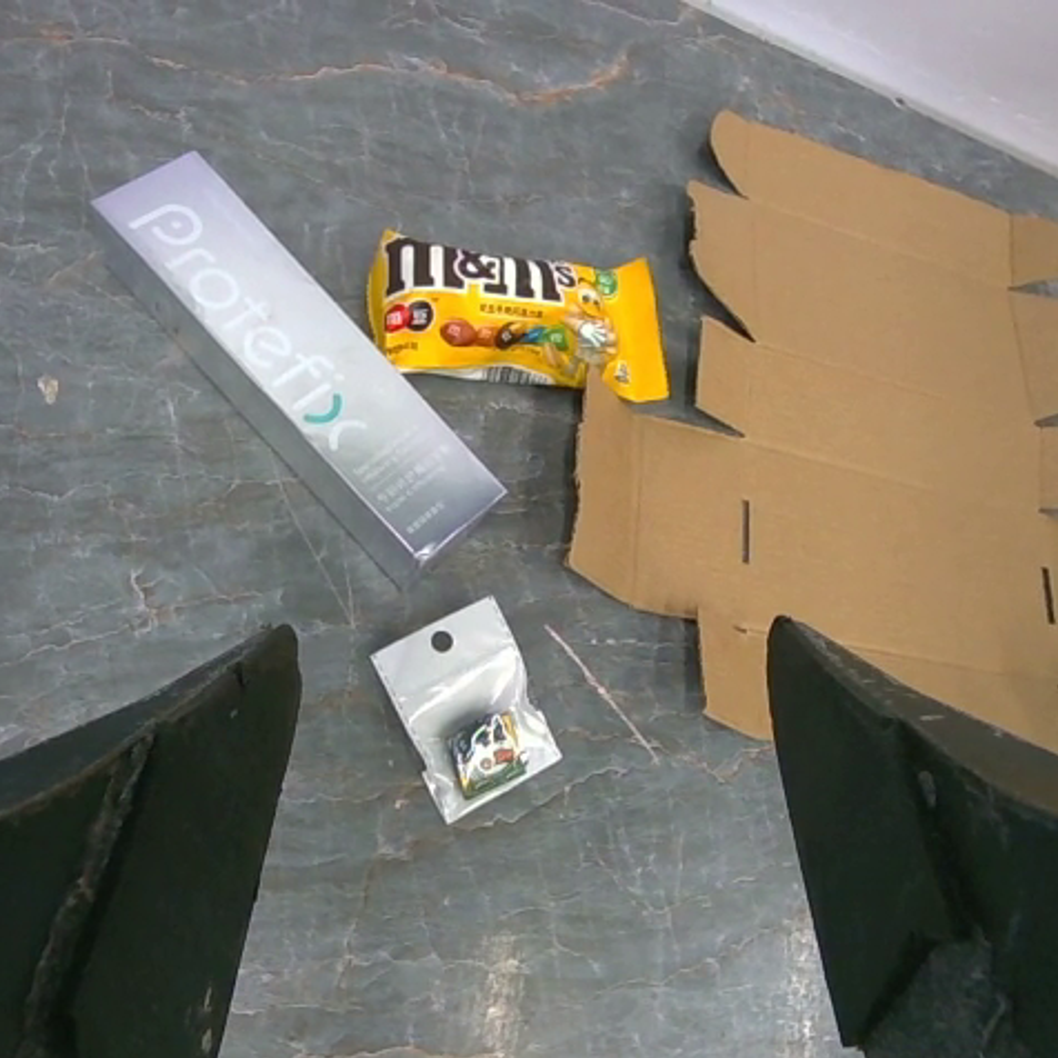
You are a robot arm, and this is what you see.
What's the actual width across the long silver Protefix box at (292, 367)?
That'd be about 52 millimetres.

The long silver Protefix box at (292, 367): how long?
167 millimetres, roughly.

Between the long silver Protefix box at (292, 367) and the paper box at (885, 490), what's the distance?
Looks like 284 millimetres.

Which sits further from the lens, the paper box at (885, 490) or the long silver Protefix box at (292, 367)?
the paper box

